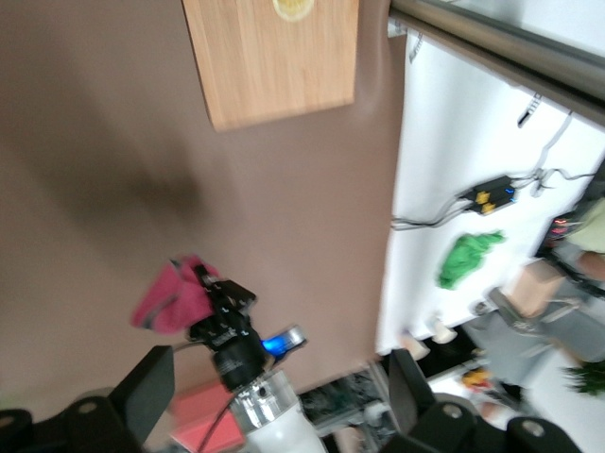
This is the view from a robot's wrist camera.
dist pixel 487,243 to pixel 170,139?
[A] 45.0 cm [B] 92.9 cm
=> [B]
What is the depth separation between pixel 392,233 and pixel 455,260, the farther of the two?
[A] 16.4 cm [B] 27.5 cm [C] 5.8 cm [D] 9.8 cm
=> [A]
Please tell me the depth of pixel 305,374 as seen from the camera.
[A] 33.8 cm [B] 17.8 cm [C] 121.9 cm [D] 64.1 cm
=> [C]
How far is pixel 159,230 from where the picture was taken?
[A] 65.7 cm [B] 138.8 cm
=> [A]
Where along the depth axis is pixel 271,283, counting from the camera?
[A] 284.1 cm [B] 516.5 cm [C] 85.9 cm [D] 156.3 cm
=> [C]
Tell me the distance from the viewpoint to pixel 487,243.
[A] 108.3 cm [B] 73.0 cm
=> [A]
